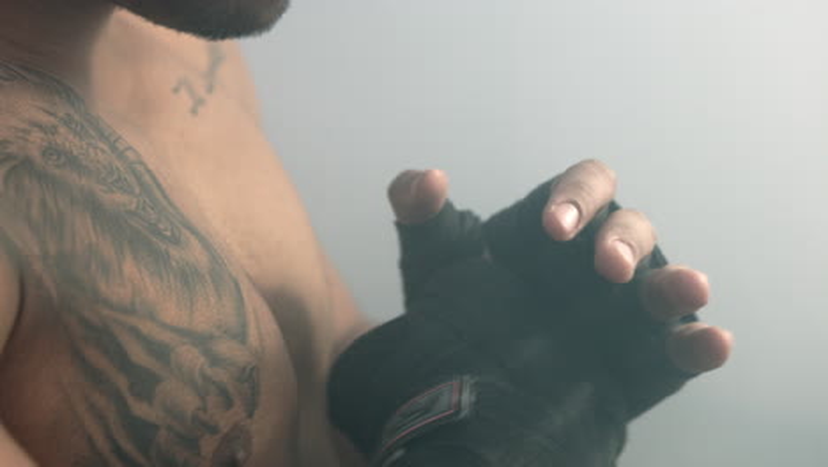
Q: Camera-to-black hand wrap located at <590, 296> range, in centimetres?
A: In camera coordinates, the black hand wrap located at <590, 296> has a depth of 34.4 cm.
